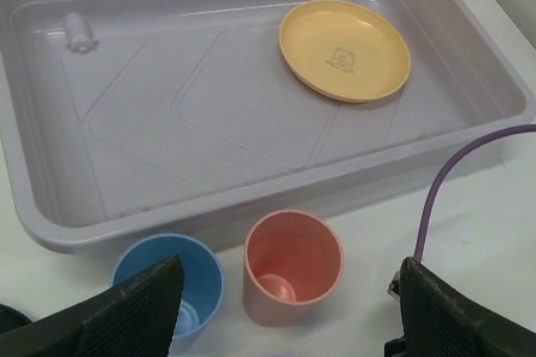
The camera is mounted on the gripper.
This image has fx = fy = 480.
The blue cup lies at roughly 41 centimetres from the camera.
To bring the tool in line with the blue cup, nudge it left.
